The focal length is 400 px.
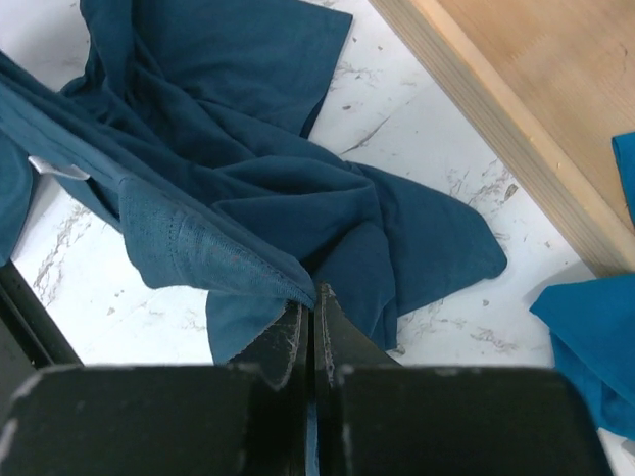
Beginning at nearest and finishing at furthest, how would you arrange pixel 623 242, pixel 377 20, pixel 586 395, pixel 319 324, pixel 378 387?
1. pixel 378 387
2. pixel 319 324
3. pixel 623 242
4. pixel 586 395
5. pixel 377 20

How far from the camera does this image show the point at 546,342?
0.33m

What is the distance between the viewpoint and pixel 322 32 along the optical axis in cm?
34.1

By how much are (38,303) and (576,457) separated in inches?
16.58

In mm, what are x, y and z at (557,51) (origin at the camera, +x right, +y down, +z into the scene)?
(201, -156, 330)

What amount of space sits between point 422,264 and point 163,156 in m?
0.21

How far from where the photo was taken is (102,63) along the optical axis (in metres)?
0.30

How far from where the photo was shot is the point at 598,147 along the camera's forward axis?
32.6 centimetres

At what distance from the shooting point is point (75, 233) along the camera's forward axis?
13.75 inches

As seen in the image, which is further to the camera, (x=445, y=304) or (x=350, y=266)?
(x=445, y=304)

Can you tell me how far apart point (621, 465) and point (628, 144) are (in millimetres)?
262

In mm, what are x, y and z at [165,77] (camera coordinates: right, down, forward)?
(-130, -138, 341)

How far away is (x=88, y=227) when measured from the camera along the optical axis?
349mm

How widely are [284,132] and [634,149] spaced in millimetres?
284

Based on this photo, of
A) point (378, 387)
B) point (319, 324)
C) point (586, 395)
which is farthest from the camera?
point (586, 395)

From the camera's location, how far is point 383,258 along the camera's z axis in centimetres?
30.4

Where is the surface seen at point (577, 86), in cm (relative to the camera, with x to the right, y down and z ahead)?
(21.7, -12.6, 32.9)

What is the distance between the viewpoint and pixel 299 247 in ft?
0.96

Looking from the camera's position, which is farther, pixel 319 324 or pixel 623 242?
pixel 623 242

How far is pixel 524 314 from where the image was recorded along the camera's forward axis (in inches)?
13.03

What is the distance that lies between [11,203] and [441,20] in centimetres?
37.3

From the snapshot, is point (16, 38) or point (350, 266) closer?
point (350, 266)

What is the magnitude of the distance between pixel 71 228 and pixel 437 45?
1.116ft
